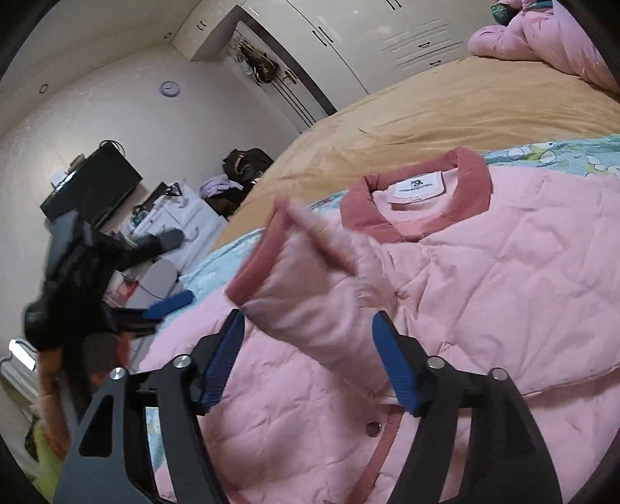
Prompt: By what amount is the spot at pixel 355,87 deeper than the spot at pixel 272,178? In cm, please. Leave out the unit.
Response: 88.9

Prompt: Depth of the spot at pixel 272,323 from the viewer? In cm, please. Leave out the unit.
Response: 12.5

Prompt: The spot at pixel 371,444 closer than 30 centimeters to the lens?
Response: Yes.

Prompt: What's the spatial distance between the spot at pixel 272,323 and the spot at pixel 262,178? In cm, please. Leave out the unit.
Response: 114.8

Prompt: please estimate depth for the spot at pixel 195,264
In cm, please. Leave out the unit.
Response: 148.6

